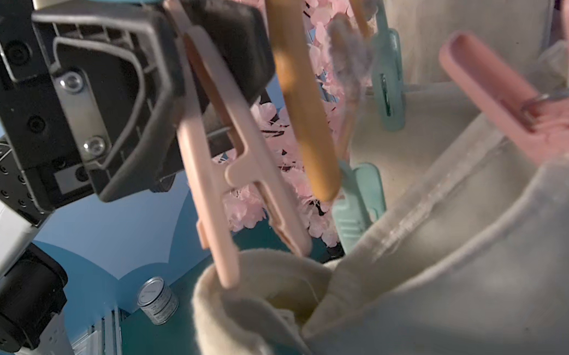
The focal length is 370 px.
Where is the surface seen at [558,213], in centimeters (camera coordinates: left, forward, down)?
(-6.0, 9.4, 0.8)

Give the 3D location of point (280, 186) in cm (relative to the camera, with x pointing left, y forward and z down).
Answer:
(0.2, 9.1, 0.2)

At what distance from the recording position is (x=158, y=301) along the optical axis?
0.79 meters

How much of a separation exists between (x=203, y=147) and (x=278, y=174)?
1.9 centimetres

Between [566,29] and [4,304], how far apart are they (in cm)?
50.4

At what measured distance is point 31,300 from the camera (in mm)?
394

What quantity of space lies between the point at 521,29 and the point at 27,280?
527mm

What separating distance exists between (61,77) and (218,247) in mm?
84

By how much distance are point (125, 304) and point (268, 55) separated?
97.2 centimetres

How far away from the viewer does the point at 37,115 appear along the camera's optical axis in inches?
4.80

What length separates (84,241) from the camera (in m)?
0.81

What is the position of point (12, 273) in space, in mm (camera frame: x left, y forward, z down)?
(320, 382, 105)

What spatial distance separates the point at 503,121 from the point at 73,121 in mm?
131

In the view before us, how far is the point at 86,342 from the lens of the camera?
0.84 metres

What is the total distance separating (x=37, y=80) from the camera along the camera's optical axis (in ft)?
0.39

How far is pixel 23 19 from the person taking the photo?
0.366ft

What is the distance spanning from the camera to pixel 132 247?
874 millimetres

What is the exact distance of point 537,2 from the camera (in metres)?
0.29
